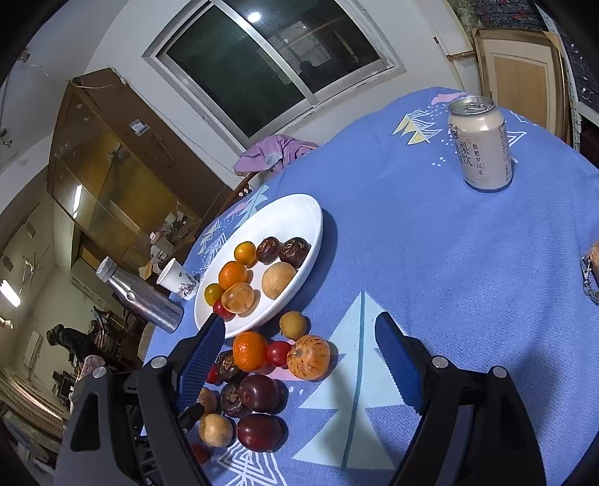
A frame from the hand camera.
What depth does the camera see pixel (286,153) at? (in cm) Roughly is fine.
=> 102
How far back from the lens is pixel (359,243)? (in cm) Roughly is fine.
=> 26
Pixel (153,255) vs pixel (140,318): is the first one nearer the camera? (yes/no)
=> Yes
What's the distance between pixel (140,318) and pixel (188,172)? (in cm) Roughly is fine.
=> 146
Give me the depth of pixel (326,345). (in cm) Roughly is fine.
=> 18
How far is pixel (188,172) from where the picture was taken? (in cm) Roughly is fine.
=> 124
Give me the depth of pixel (161,188). (in cm) Roughly is fine.
=> 107
